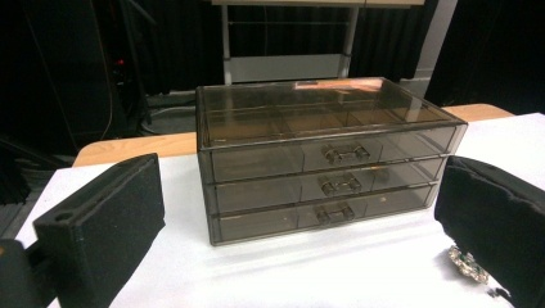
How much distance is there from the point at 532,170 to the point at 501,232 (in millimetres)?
424

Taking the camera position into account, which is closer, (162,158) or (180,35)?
(162,158)

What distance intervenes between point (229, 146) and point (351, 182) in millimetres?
117

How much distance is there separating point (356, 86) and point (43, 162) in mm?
1323

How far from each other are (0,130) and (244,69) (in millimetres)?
1150

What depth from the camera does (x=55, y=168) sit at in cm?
118.8

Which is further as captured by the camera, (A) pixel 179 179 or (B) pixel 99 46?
(B) pixel 99 46

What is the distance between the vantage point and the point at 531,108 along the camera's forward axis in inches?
41.40

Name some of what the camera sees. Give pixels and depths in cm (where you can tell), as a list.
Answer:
- jewel [468, 263]
- drawer box [328, 154]: 23.0 cm

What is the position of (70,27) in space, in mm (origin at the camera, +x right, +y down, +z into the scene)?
(-756, -475, 1033)

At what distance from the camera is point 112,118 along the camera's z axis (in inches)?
51.33

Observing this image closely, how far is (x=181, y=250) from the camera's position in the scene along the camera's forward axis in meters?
0.252

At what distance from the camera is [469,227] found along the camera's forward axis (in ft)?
0.243

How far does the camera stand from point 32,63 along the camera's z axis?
0.935 m

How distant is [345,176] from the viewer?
0.248m

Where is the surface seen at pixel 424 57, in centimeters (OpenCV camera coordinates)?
(137.7, -88.3, 250.8)

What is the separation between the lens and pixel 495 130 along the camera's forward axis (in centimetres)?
46.4

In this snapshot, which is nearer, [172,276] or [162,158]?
[172,276]
